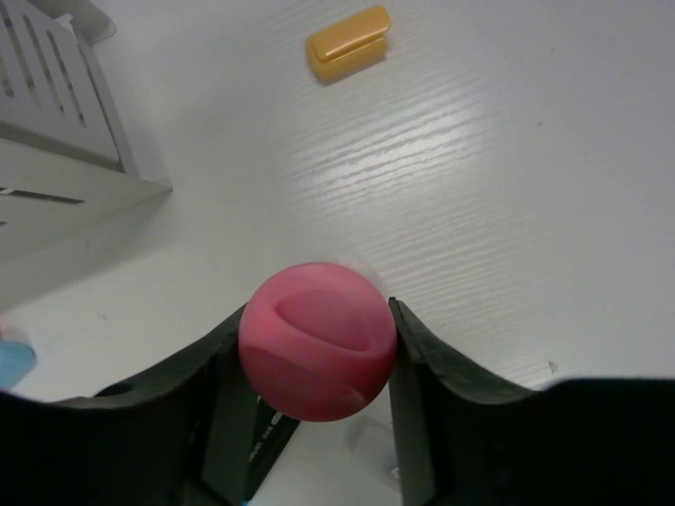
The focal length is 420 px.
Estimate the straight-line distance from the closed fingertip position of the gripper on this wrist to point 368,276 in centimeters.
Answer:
8.0

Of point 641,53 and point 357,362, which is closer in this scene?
point 357,362

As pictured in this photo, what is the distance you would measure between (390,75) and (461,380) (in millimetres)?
191

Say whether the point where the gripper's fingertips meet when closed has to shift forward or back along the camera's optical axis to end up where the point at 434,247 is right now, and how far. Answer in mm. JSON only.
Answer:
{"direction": "forward", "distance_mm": 74}

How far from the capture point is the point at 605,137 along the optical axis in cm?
21.4

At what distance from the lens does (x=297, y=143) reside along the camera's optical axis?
0.231 meters

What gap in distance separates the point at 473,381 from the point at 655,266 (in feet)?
0.630

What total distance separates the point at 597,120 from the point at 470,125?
2.55 inches

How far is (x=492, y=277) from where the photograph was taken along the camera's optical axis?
220 millimetres

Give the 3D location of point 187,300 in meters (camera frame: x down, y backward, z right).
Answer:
(0.026, -0.237, -0.087)

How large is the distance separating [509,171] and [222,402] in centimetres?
18.8

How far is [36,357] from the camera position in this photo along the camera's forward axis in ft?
0.807

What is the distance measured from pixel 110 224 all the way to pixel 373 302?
19.4cm

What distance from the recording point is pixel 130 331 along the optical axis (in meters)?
0.240

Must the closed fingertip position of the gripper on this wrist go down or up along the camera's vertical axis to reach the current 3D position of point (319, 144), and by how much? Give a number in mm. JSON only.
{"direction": "up", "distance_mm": 80}

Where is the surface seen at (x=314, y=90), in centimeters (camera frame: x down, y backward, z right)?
(-9.2, -23.0, -1.4)

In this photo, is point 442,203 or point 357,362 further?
point 442,203

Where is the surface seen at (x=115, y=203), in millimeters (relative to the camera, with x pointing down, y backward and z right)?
(-28, -222, -120)

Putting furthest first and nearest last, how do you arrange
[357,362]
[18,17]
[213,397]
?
[18,17] → [357,362] → [213,397]

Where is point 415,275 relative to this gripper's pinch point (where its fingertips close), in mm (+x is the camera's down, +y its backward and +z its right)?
(-9, -75, 46)

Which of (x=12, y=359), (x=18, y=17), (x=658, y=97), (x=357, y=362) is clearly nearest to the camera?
(x=357, y=362)

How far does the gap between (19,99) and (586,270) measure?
0.264 metres

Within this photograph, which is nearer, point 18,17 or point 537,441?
point 537,441

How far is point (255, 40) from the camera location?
234mm

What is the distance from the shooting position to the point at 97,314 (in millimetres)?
242

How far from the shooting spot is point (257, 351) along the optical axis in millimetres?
107

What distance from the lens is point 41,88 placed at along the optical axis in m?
0.171
